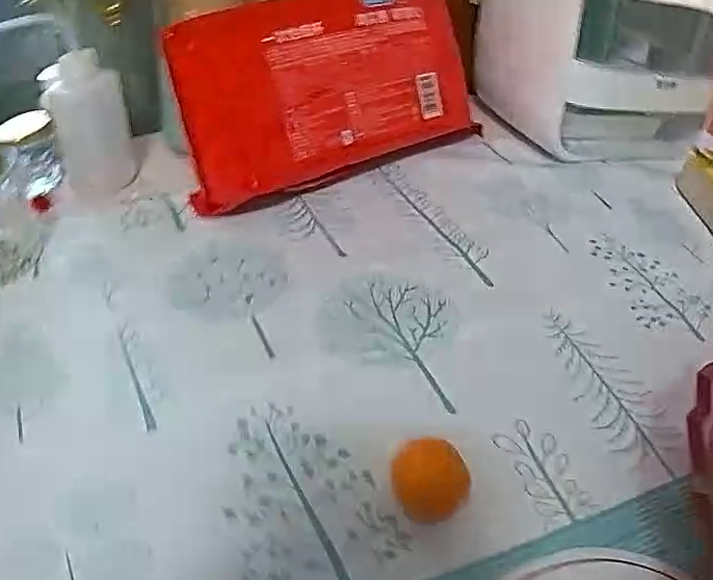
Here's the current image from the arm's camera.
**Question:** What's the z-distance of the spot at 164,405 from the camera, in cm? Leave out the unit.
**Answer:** 34.8

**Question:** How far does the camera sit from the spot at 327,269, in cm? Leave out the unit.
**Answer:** 45.1

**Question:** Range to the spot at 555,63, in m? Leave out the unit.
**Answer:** 0.543

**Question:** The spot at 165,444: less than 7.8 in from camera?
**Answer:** No

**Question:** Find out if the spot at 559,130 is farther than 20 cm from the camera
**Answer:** Yes

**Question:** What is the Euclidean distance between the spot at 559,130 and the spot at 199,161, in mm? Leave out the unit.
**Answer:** 333

